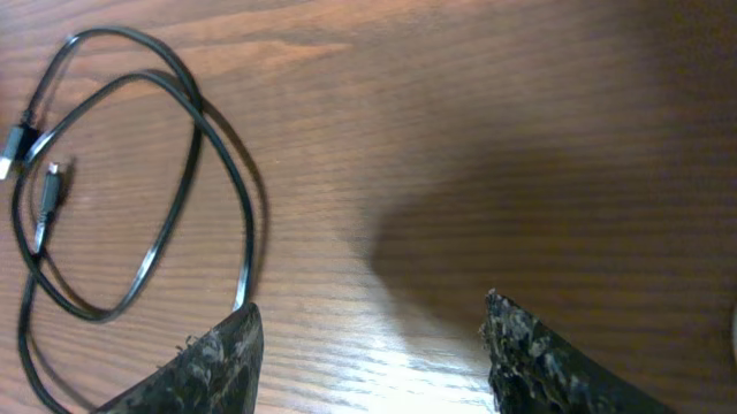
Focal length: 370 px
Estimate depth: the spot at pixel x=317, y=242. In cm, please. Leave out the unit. 14.6
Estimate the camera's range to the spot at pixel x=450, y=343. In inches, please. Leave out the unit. 4.8
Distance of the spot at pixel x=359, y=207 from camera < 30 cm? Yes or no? yes
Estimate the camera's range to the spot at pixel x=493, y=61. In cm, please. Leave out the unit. 12.8
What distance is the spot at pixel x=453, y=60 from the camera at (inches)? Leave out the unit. 5.2
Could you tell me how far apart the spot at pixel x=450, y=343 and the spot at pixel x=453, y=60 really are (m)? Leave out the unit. 0.098
